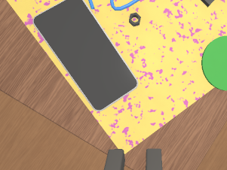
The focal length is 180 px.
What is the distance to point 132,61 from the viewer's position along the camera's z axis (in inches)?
10.88

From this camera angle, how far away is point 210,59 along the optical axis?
261mm

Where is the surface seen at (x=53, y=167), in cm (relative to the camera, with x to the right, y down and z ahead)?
(-30.2, 44.5, 104.8)

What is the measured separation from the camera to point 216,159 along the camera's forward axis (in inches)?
37.81

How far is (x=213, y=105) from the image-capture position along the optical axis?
262 millimetres

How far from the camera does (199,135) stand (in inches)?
10.28

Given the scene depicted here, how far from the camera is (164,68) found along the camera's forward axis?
271 millimetres

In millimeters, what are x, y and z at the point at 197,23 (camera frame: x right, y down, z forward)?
(135, -100, 271)

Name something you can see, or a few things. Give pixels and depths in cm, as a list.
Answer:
- nut (135, 16): 27.5 cm
- phone (86, 52): 27.5 cm

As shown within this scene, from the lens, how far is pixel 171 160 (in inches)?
10.35

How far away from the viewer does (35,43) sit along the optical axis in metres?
0.29
